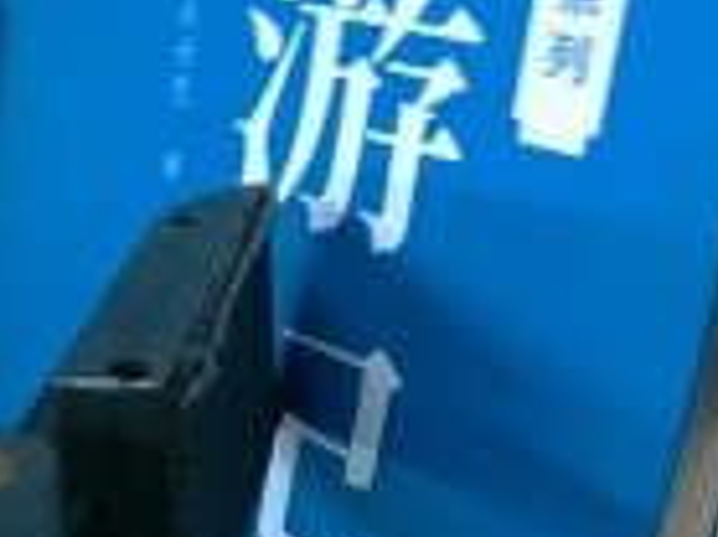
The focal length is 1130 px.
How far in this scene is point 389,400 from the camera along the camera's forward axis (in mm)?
101

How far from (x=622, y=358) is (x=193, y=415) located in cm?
3.4

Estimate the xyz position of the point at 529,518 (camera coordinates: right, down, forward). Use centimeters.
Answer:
(1.4, 2.1, 9.4)

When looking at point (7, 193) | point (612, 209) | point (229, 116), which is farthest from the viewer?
point (7, 193)

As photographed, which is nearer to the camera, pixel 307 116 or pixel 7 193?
pixel 307 116

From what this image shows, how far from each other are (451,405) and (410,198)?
0.018 meters

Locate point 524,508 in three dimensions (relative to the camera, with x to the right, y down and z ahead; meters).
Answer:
(0.014, 0.020, 0.094)

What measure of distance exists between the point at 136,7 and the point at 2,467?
64mm

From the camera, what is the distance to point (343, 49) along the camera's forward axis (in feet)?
0.326

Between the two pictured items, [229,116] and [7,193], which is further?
[7,193]

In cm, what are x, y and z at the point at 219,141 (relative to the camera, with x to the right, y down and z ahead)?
(-1.4, -1.3, 11.5)

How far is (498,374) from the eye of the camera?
94 mm

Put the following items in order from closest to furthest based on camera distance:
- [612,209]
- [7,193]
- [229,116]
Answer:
[612,209] → [229,116] → [7,193]

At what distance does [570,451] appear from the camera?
0.299ft

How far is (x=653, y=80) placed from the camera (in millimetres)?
84

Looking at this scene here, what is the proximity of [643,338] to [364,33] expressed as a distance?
0.036 metres

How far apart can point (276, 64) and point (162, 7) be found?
19mm

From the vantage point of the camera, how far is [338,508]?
10.8 centimetres

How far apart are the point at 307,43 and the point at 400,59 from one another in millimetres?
11

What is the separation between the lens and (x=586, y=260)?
0.089m

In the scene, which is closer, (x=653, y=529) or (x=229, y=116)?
(x=653, y=529)

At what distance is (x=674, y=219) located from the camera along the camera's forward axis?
0.277 feet

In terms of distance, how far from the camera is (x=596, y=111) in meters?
0.087
